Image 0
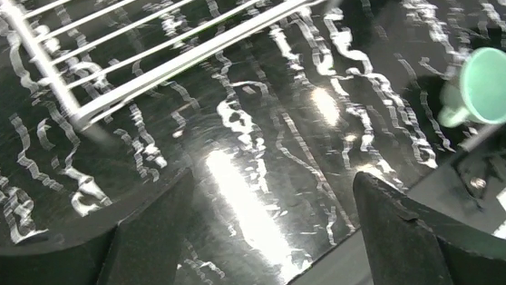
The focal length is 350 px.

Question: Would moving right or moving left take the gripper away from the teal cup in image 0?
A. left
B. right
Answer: A.

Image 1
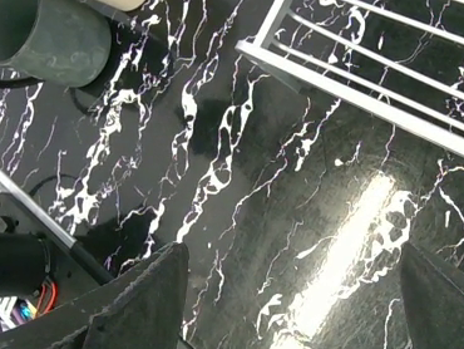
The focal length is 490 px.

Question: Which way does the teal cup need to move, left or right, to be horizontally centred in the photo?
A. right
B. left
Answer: A.

